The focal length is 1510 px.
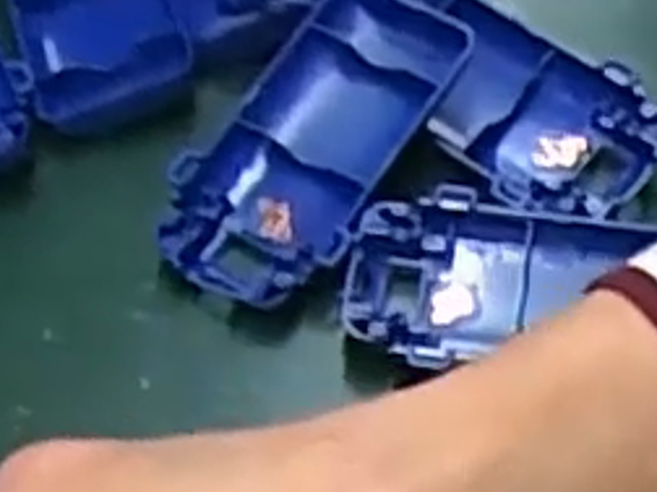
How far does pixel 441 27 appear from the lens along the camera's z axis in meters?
0.405

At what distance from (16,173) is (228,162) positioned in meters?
0.058

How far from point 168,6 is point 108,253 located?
78 millimetres

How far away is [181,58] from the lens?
41.9 centimetres

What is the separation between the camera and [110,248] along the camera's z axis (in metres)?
0.396

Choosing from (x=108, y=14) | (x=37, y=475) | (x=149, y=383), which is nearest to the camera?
(x=37, y=475)

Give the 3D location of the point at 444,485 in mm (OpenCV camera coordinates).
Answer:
(18, 36, 228)

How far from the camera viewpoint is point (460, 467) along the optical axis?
0.755 ft

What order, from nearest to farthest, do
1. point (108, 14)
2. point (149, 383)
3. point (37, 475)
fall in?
point (37, 475), point (149, 383), point (108, 14)

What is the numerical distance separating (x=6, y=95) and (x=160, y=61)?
4.2 cm

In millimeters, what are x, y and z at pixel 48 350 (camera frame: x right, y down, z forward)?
(-69, 26, 379)

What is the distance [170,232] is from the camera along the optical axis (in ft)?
1.265

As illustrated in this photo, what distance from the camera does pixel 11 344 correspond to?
0.381 meters

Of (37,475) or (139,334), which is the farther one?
(139,334)

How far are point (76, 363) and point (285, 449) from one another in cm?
15.4

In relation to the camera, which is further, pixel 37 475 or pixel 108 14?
pixel 108 14

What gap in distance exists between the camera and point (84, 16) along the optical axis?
0.443 m

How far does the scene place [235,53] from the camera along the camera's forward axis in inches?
16.75

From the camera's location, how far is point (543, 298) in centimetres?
37.7

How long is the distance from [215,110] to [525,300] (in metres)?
0.113

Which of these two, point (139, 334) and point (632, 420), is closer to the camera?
point (632, 420)

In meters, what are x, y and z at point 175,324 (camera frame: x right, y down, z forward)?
(-0.038, 0.020, 0.382)

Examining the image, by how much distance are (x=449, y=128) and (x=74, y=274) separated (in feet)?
0.350
